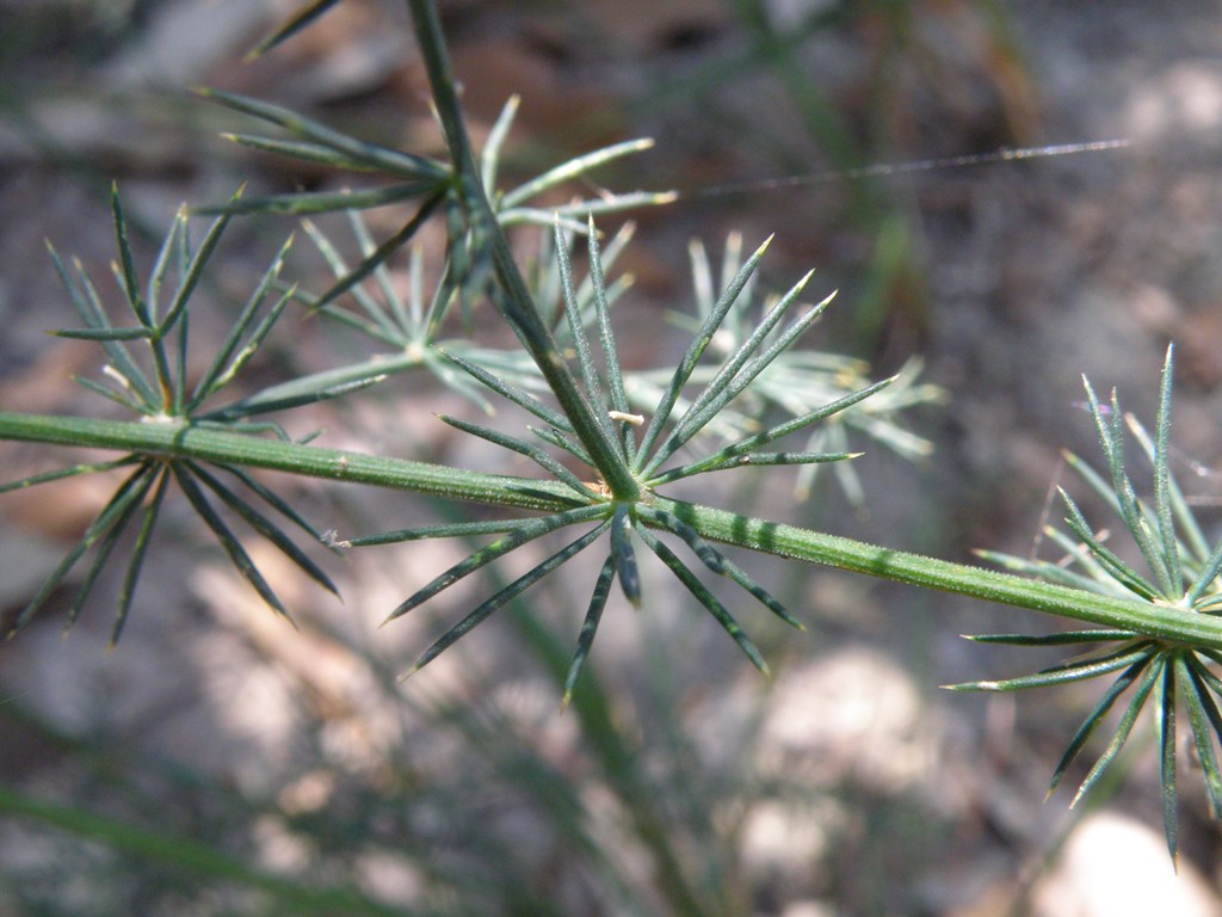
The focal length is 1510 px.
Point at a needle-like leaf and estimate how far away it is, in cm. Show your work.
Position in the image: (329, 137)
Endpoints: (196, 91), (448, 179)
Size in the image = sqrt((448 - 196)^2 + (179 - 91)^2) = 267 px
True size: about 1.3 cm
Depth = focal length * true size / size in the image = 1510 * 1.3 / 267 = 7.4 cm
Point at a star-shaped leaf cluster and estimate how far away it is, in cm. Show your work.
Position in the image: (637, 455)
Endpoints: (413, 668), (806, 283)
Size in the image = sqrt((806 - 413)^2 + (668 - 283)^2) = 550 px
True size: about 3.1 cm
Depth = focal length * true size / size in the image = 1510 * 3.1 / 550 = 8.5 cm
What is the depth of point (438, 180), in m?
0.07
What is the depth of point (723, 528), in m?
0.08
